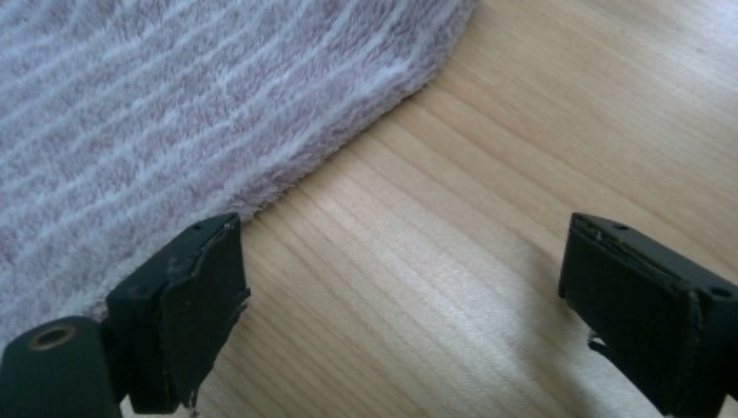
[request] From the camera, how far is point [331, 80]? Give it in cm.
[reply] 13.7 centimeters or so.
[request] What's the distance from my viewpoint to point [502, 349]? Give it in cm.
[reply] 9.9 centimeters.
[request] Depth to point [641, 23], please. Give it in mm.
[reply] Somewhere near 141 millimeters.
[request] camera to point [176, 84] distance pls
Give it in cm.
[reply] It's 14.1 centimeters away.
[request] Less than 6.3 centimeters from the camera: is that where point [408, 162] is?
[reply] no
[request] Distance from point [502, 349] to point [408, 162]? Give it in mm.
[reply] Straight line: 61 millimeters.
